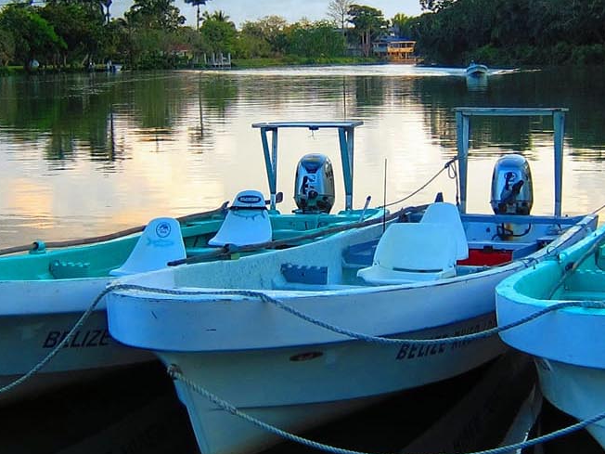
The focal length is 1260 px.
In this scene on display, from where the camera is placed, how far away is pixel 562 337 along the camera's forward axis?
7.88 metres

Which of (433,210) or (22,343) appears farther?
(433,210)

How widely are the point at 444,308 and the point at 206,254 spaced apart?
7.74 feet

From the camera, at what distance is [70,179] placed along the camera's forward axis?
2676 centimetres

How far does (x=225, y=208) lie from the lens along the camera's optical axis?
46.0 feet

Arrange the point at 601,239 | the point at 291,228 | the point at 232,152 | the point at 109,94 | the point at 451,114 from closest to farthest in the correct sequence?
the point at 601,239
the point at 291,228
the point at 232,152
the point at 451,114
the point at 109,94

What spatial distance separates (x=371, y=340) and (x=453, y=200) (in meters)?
14.2

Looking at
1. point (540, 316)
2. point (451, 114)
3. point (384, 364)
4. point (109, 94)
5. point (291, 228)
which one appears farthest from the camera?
point (109, 94)

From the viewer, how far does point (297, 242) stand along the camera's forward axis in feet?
39.3

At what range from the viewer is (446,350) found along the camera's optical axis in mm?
10116

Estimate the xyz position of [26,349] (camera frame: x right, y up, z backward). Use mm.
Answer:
(-2128, -944, -9702)

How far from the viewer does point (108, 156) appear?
32.0 metres

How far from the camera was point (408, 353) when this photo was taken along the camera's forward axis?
965cm

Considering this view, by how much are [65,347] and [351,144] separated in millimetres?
7143

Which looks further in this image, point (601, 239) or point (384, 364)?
point (601, 239)

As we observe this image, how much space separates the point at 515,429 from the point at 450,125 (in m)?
32.6

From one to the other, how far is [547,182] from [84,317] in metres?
17.6

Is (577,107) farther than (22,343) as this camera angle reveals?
Yes

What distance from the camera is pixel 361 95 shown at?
6660 cm

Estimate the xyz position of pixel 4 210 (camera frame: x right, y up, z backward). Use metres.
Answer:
(-5.16, 0.29, -21.80)

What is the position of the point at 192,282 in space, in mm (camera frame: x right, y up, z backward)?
(-865, -438, -9884)

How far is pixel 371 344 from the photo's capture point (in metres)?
9.23

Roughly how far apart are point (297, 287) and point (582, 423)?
387 cm
